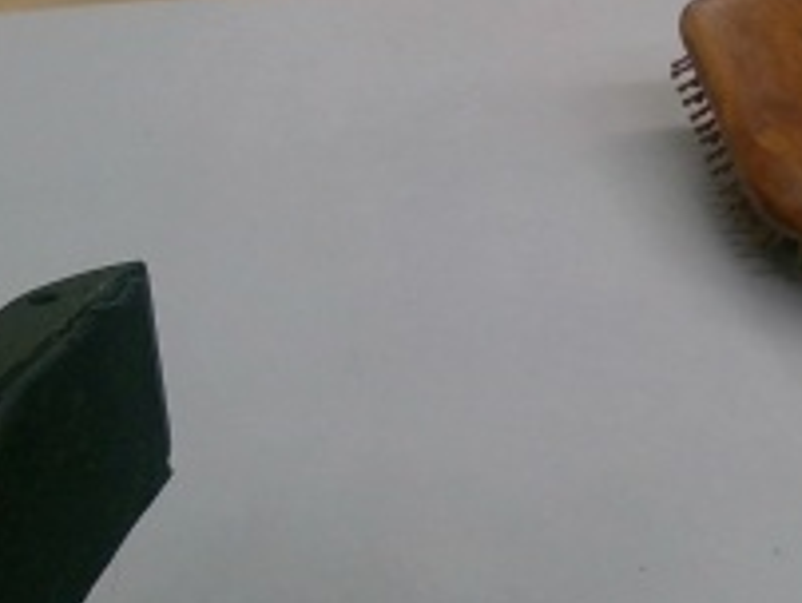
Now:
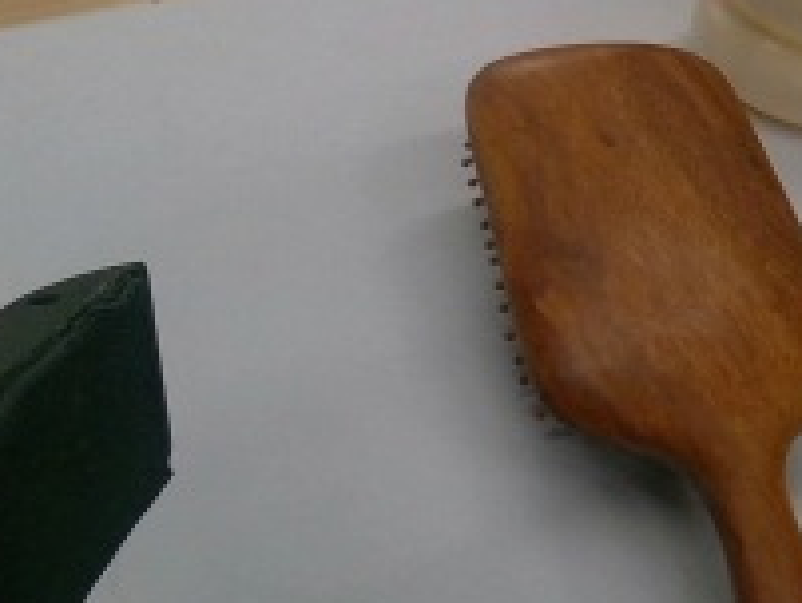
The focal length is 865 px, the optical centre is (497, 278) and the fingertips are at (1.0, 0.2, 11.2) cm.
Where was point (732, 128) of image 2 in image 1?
out of view
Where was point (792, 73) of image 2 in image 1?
out of view
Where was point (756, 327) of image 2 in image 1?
out of view
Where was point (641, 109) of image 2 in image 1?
out of view
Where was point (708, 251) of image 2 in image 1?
out of view
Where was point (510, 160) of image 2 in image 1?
[725, 50]
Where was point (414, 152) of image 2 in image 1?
[615, 91]
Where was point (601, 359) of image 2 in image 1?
out of view
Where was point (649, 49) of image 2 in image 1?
out of view
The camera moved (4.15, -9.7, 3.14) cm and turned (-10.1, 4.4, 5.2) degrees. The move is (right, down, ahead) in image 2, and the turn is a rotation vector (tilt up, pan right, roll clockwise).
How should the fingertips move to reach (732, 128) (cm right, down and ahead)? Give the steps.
Match in image 1: out of view, so can't triangulate
Depth by eye ≈ 25.0 cm
Right of the camera = (x − centre x) × depth ÷ focal length = (732 − 497) × 25.0 ÷ 865 = 6.8 cm
Down from the camera = (y − centre y) × depth ÷ focal length = (128 − 278) × 25.0 ÷ 865 = -4.3 cm
Offset = (right, down, depth) − fingertips = (6.8, -4.3, 25.0) − (1.0, 0.2, 11.2) = (5.8, -4.5, 13.8) cm
Between the fingers? no
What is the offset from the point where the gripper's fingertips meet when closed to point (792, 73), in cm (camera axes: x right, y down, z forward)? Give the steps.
Match in image 1: out of view, so can't triangulate
Depth by eye ≈ 31.2 cm
Right of the camera = (x − centre x) × depth ÷ focal length = (792 − 497) × 31.2 ÷ 865 = 10.6 cm
Down from the camera = (y − centre y) × depth ÷ focal length = (73 − 278) × 31.2 ÷ 865 = -7.4 cm
Offset = (right, down, depth) − fingertips = (10.6, -7.4, 31.2) − (1.0, 0.2, 11.2) = (9.6, -7.6, 20.0) cm
Between the fingers? no
